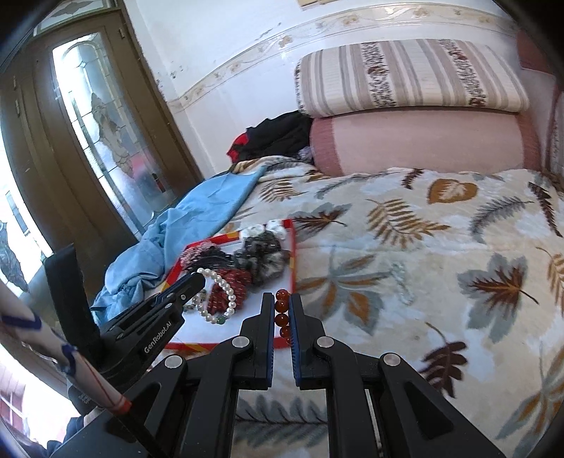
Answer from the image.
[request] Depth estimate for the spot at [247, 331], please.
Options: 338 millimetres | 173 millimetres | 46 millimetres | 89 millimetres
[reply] 89 millimetres
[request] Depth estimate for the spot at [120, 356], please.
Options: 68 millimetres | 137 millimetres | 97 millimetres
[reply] 97 millimetres
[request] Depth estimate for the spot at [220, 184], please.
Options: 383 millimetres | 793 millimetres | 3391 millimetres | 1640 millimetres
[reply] 793 millimetres
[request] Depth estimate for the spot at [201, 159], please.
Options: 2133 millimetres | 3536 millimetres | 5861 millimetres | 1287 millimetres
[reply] 1287 millimetres
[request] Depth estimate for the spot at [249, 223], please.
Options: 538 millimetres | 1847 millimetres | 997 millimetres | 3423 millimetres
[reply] 538 millimetres
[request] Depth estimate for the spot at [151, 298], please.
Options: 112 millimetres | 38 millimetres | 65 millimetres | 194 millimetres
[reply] 194 millimetres
